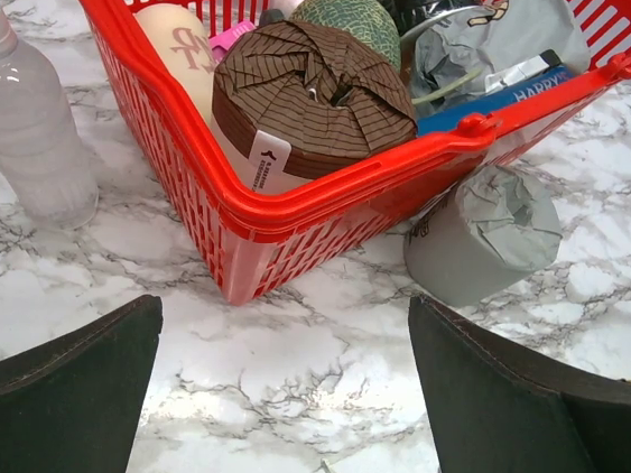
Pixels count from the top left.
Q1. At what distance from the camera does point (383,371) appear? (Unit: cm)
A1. 41.5 centimetres.

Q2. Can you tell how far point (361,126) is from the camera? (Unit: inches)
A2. Close to 9.7 inches.

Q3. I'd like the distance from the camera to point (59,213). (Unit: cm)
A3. Maybe 37.4 centimetres.

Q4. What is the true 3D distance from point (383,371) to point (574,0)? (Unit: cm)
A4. About 40.2 centimetres, straight-line.

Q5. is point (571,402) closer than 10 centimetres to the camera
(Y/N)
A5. Y

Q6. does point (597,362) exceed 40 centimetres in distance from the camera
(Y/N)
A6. Y

